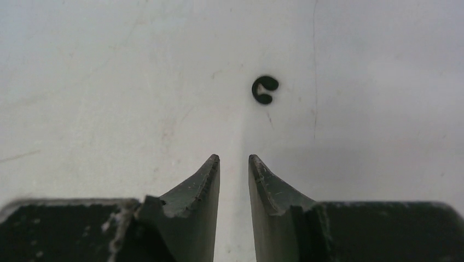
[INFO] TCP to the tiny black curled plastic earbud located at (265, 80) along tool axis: 9.8 cm
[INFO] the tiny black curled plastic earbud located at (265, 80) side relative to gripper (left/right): Right
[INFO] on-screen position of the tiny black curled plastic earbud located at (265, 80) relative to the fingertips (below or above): Above
